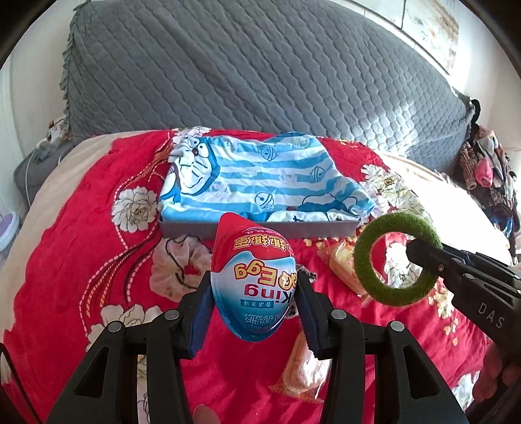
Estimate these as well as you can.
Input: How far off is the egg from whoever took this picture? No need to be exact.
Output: about 0.09 m
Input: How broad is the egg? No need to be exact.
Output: about 0.05 m
